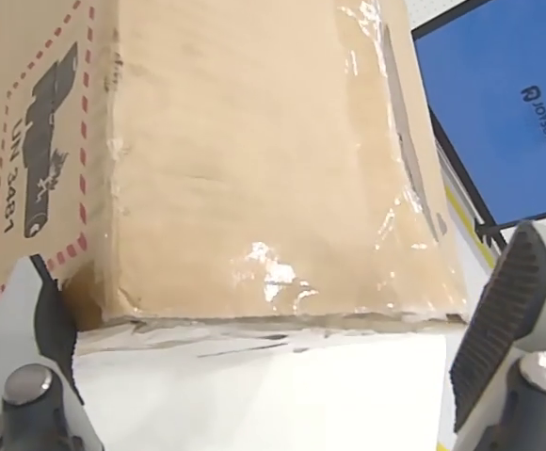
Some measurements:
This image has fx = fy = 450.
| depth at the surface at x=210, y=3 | 6.6 inches |
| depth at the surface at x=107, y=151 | 5.1 inches |
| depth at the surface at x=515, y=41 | 85.4 inches |
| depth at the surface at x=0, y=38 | 9.3 inches |
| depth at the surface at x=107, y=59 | 5.4 inches |
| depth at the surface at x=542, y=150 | 100.5 inches |
